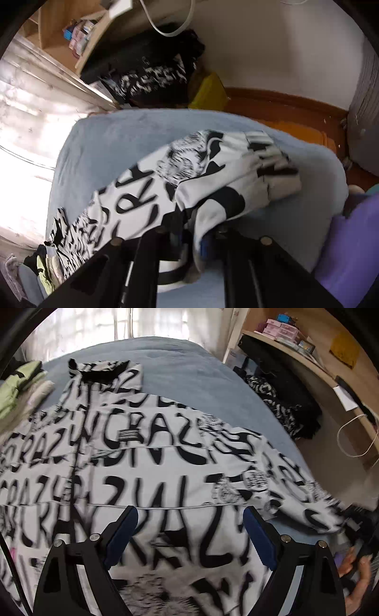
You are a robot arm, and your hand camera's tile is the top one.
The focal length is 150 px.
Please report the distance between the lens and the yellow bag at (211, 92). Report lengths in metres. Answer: 0.755 metres
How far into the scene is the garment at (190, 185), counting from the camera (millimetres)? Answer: 108 millimetres
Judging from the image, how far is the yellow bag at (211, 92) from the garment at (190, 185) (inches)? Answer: 30.6 inches
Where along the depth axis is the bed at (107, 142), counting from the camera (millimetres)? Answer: 347 millimetres
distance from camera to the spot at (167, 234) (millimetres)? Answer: 79 millimetres
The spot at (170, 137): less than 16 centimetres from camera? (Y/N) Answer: N
